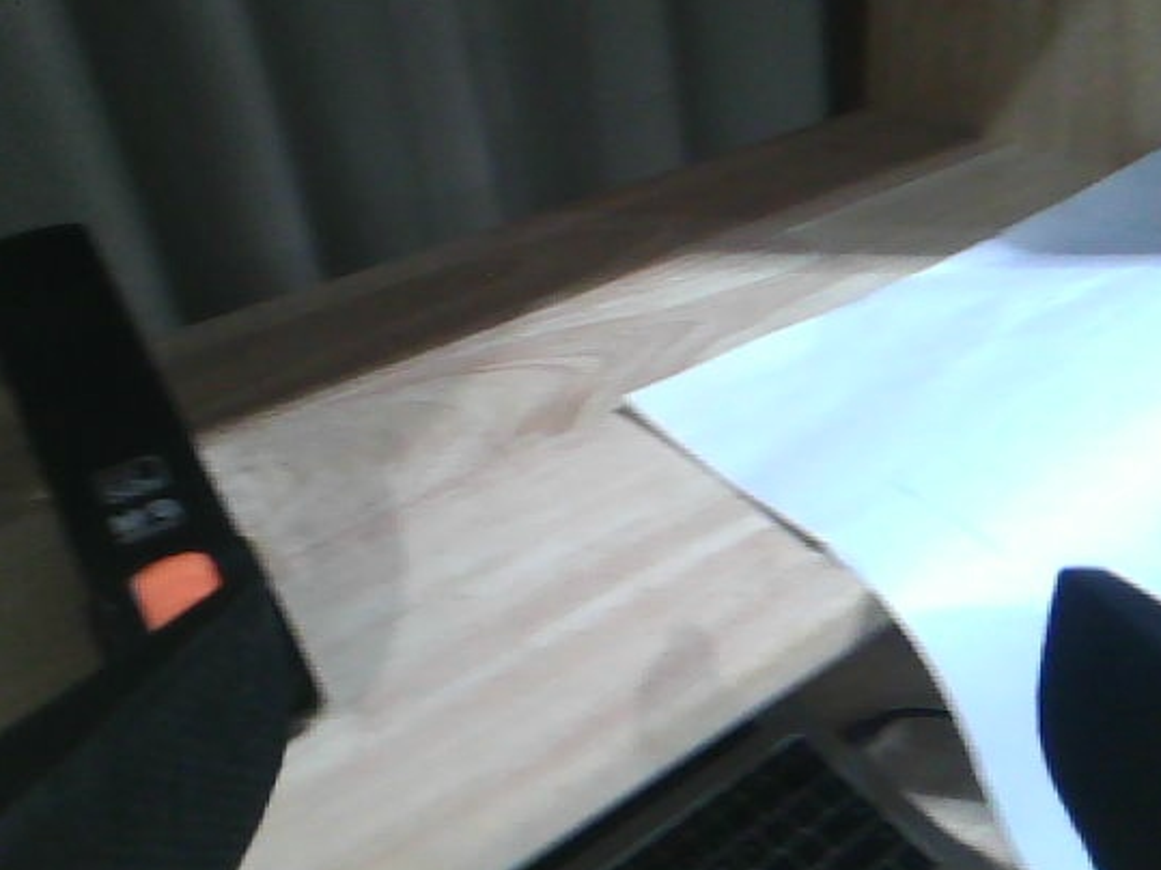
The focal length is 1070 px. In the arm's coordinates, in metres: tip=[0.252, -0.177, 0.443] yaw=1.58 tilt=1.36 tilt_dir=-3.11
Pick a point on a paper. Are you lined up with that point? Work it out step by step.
Paper: pixel (1127, 386)
Going straight down, the gripper lands: below the picture
Gap right in the picture ≈ 0.144 m
Gap up in the picture ≈ 0.201 m
Picture right, in the arm's axes = (cos(yaw), sin(yaw)) = (cos(1.58), sin(1.58)) = (-0.009, 1.000)
Picture up, in the arm's axes = (-sin(yaw), cos(yaw)) = (-1.000, -0.009)
Move = gap right * picture right + gap up * picture up = 0.144 * (-0.009, 1.000) + 0.201 * (-1.000, -0.009) = (-0.202, 0.142) m
Target = tip + move = (0.252, -0.177) + (-0.202, 0.142) = (0.050, -0.035) m
Distance to move = sqrt((-0.202)^2 + 0.142^2) = 0.247 m
Lined up (within 0.02 m)? 0.247 >= 0.02, so no
